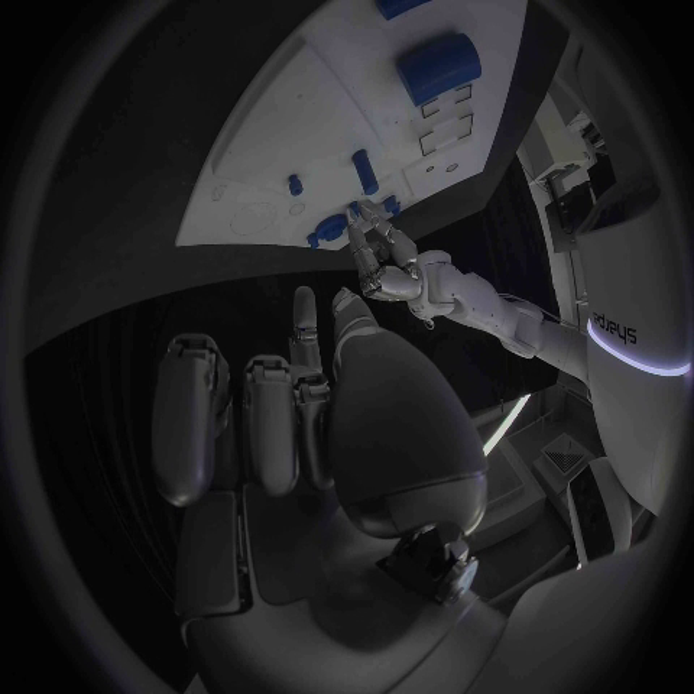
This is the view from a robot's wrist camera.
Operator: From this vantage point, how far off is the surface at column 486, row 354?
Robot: 1090mm
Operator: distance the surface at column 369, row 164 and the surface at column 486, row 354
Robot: 1326mm
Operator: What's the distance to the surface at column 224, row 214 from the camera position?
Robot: 181mm
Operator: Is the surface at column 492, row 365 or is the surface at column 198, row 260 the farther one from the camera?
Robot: the surface at column 492, row 365
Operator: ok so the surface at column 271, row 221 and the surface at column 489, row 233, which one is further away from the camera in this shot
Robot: the surface at column 489, row 233
